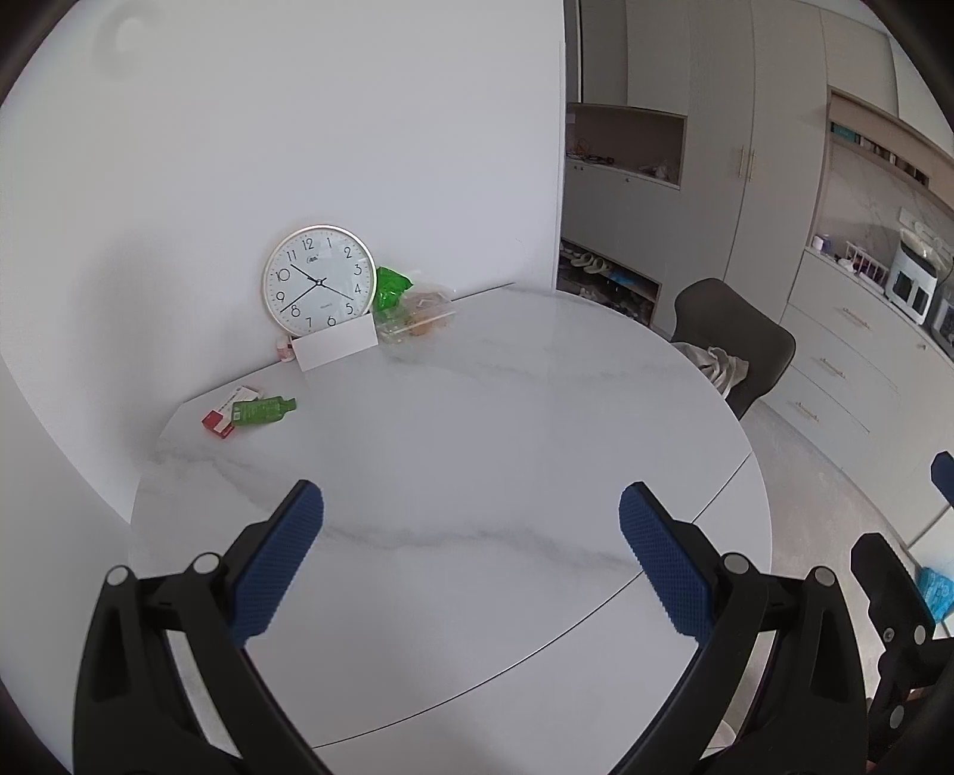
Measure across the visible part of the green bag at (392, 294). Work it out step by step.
Physical size ≈ 9.3 cm
Endpoints: (391, 309), (395, 271)
Size in pixels = √((395 - 391)² + (309 - 271)²) = 38 px
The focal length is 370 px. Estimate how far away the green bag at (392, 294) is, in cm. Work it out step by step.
Depth = focal length · physical size / size in pixels = 370 · 9.3 / 38 = 90.6 cm
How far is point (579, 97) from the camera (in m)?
1.817
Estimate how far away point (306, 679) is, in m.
0.323
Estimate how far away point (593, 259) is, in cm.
252.2
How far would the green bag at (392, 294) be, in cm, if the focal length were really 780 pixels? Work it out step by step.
Depth = focal length · physical size / size in pixels = 780 · 9.3 / 38 = 190.9 cm
